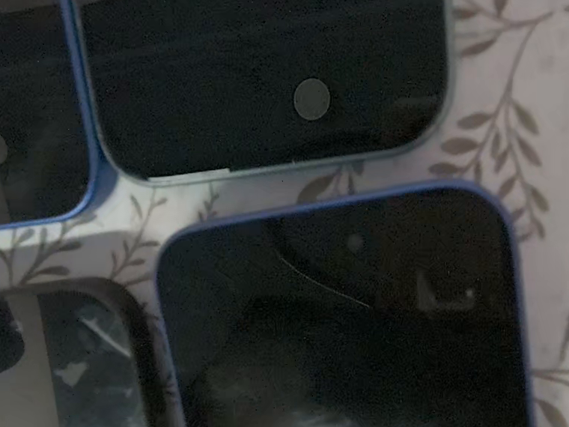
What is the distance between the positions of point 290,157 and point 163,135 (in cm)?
2.6

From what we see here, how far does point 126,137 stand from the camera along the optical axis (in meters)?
0.106

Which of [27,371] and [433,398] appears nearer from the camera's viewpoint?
[433,398]

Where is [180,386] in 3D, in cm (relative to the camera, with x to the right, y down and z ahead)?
(-2.2, 3.5, 10.7)

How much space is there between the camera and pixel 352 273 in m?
0.094

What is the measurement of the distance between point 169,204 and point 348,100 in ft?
0.148

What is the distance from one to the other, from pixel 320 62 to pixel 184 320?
5.5 centimetres

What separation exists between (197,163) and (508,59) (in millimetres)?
61

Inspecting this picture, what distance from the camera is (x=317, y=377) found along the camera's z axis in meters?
0.098

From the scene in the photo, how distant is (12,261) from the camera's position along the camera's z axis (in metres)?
0.125

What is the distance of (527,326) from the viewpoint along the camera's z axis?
0.309 feet

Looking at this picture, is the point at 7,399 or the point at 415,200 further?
the point at 7,399

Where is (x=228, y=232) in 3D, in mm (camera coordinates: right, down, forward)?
(-11, 4, 100)

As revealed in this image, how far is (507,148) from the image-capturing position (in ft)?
0.306

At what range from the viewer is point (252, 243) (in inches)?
3.90

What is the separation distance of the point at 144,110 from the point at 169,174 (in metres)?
0.012

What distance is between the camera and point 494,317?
0.088 m

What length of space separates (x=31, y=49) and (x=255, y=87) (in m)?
0.048

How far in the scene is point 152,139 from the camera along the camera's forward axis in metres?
0.104

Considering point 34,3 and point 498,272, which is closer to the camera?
point 498,272

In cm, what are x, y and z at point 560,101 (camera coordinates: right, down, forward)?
(5.0, -1.9, 9.0)
